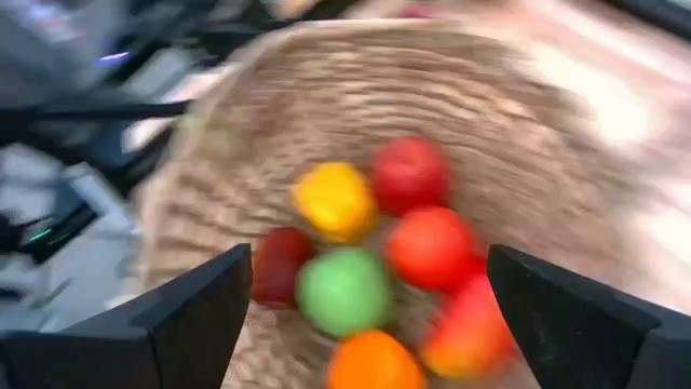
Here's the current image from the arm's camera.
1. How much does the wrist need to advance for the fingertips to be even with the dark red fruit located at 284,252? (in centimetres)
The dark red fruit located at 284,252 lies ahead of the gripper tips, along the gripper axis, by 21.1 cm.
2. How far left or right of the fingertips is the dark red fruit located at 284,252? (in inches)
With respect to the gripper tips, the lateral displacement of the dark red fruit located at 284,252 is 2.7 in left.
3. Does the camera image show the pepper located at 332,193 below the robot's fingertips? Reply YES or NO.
NO.
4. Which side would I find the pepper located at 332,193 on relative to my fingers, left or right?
For alignment with the pepper located at 332,193, the direction of travel is left.
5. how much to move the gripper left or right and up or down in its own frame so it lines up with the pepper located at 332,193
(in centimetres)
To center the pepper located at 332,193 on the tool axis, the gripper moves 2.1 cm left and 5.9 cm down.
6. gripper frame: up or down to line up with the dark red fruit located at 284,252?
In the gripper frame, pointing straight at the dark red fruit located at 284,252 requires the gripper to move down.
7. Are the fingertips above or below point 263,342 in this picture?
The fingertips appear above point 263,342 in the picture.
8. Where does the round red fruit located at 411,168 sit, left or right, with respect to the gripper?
In this image, the round red fruit located at 411,168 sits on the gripper's right.
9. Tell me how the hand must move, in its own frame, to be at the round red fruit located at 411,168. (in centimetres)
The hand-frame displacement from the fingertips to the round red fruit located at 411,168 is 5.0 cm right, 3.0 cm down and 20.6 cm forward.
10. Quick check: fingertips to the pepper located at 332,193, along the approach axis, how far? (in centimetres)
To be level with the pepper located at 332,193, the gripper must still advance 21.8 cm.
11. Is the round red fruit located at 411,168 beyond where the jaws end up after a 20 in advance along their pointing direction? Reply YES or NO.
NO
